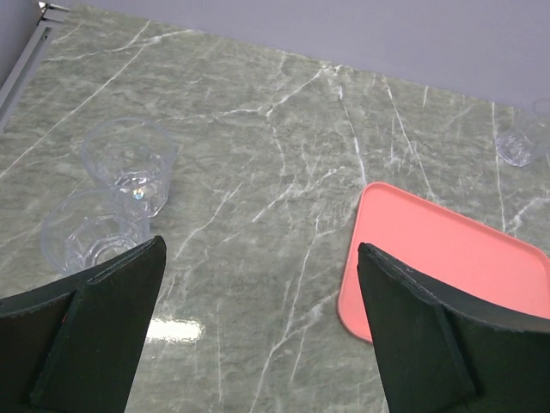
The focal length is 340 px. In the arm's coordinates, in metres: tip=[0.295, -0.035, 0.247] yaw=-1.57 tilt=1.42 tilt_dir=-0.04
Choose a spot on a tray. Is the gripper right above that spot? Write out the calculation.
Tray: at (448, 245)
Where the gripper would land: (213, 337)
Gap right in the image ≈ 0.312 m
Gap up in the image ≈ 0.136 m
Image right, in the arm's axes = (cos(yaw), sin(yaw)) = (cos(-1.57), sin(-1.57)) = (0.001, -1.000)
Image up, in the arm's axes = (-sin(yaw), cos(yaw)) = (1.000, 0.001)
Move = gap right * image right + gap up * image up = 0.312 * (0.001, -1.000) + 0.136 * (1.000, 0.001) = (0.136, -0.312) m
Goal = tip + move = (0.295, -0.035) + (0.136, -0.312) = (0.431, -0.347) m
Distance to move = sqrt(0.136^2 + (-0.312)^2) = 0.340 m
Lined up (within 0.02 m)? 0.340 >= 0.02, so no
